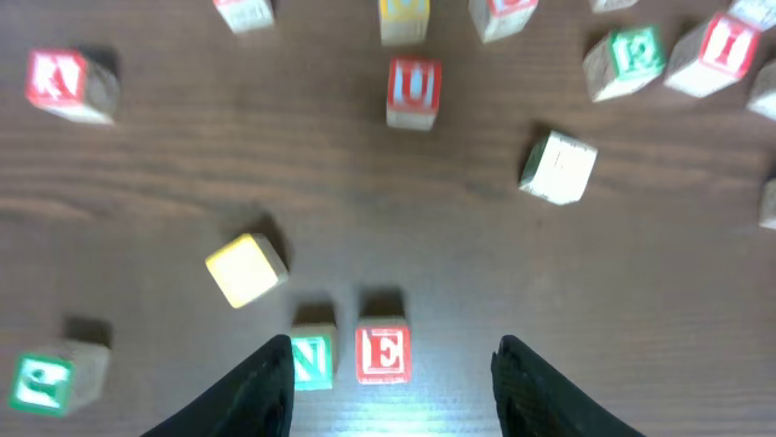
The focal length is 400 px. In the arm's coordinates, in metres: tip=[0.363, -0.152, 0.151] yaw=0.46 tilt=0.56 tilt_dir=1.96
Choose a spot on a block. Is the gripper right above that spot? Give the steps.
Block: pixel (712, 55)
Spot straight below the gripper: (378, 295)
Error right in the picture ≈ 0.197 m
Error up in the picture ≈ 0.147 m
Picture right, in the arm's axes = (cos(yaw), sin(yaw)) = (cos(0.46), sin(0.46)) = (0.896, 0.444)
Picture up, in the arm's axes = (-sin(yaw), cos(yaw)) = (-0.444, 0.896)
Move = error right × picture right + error up × picture up = 0.197 × (0.896, 0.444) + 0.147 × (-0.444, 0.896) = (0.111, 0.219) m
Goal = tip + move = (0.363, -0.152) + (0.111, 0.219) = (0.474, 0.067) m
Length of the move = √(0.111² + 0.219²) = 0.246 m
Lined up (within 0.02 m)? 0.246 ≥ 0.02, so no
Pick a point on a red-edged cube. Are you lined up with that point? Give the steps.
Red-edged cube: pixel (416, 73)
Spot straight below the gripper: (378, 295)
Error right in the picture ≈ 0.019 m
Error up in the picture ≈ 0.131 m
Picture right, in the arm's axes = (cos(yaw), sin(yaw)) = (cos(0.46), sin(0.46)) = (0.896, 0.444)
Picture up, in the arm's axes = (-sin(yaw), cos(yaw)) = (-0.444, 0.896)
Move = error right × picture right + error up × picture up = 0.019 × (0.896, 0.444) + 0.131 × (-0.444, 0.896) = (-0.041, 0.126) m
Goal = tip + move = (0.363, -0.152) + (-0.041, 0.126) = (0.322, -0.026) m
Length of the move = √((-0.041)² + 0.126²) = 0.133 m
Lined up (within 0.02 m)? 0.133 ≥ 0.02, so no
